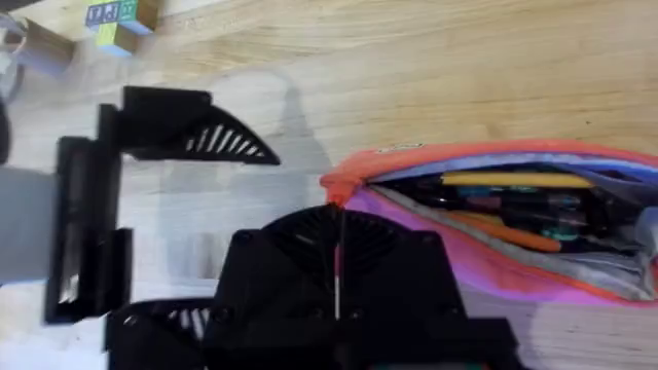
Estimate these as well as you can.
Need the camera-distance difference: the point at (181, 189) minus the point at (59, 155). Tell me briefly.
0.214 metres farther.
